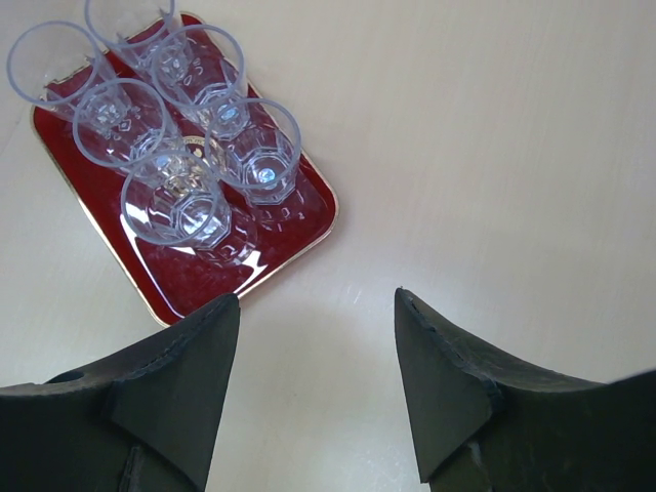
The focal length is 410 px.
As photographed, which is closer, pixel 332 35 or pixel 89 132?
pixel 89 132

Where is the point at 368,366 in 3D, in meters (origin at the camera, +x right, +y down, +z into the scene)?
(0.029, 0.089, 0.308)

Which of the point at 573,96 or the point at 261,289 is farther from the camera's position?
the point at 573,96

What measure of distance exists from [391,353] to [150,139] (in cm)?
25.5

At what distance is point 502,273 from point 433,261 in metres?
0.056

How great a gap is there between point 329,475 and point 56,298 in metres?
0.253

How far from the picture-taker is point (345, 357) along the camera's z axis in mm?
309

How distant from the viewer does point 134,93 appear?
330mm

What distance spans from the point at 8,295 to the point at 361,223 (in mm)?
289

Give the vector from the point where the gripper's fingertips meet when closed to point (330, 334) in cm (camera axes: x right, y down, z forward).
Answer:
(0.6, 4.7, 16.3)

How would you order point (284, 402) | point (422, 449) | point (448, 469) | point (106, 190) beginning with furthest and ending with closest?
point (106, 190) > point (284, 402) > point (422, 449) > point (448, 469)

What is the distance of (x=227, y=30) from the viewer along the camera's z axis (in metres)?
0.359

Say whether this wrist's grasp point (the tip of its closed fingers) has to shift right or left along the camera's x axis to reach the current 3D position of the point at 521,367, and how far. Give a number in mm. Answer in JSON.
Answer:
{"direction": "right", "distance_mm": 42}

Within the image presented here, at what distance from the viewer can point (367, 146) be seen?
13.32 inches

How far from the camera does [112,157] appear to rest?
0.321 metres

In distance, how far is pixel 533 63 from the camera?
1.147 feet

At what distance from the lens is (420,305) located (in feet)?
0.410

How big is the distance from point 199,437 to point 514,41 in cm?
39.3

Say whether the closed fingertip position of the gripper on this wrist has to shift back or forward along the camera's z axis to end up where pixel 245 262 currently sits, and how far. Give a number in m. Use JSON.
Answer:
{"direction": "forward", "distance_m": 0.169}

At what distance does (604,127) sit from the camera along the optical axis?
0.338 m

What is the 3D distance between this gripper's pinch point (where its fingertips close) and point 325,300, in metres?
0.169

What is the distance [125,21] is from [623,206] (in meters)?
0.459

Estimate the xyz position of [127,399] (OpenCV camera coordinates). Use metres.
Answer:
(-0.034, 0.025, 0.068)

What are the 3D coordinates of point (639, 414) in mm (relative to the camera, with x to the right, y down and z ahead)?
(28, 15, 36)

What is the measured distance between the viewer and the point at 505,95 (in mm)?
345

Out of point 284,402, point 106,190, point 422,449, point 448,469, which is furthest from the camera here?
point 106,190

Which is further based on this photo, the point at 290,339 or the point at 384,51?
the point at 384,51
